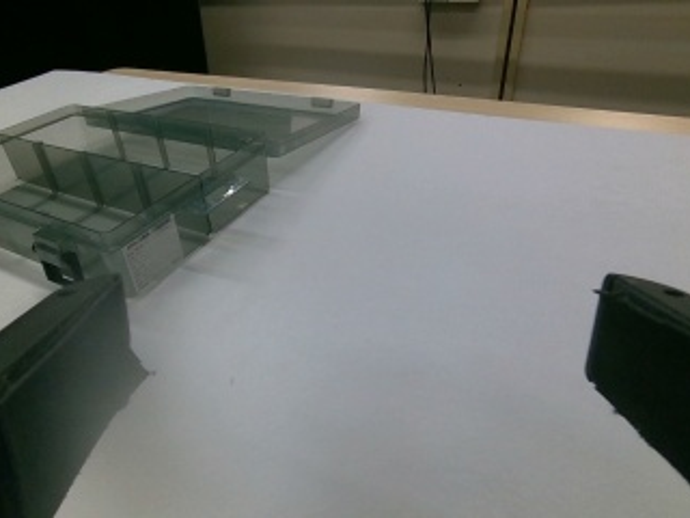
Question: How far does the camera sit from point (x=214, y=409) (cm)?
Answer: ~17.8 centimetres

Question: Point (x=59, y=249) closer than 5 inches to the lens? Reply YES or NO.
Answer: NO

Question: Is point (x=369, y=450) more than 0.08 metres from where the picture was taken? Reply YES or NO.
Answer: YES

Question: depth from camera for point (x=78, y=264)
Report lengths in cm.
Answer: ~22.1 centimetres

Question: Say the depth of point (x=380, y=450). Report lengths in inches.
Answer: ~6.4 inches

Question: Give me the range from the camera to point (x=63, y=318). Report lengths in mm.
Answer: ~69 millimetres

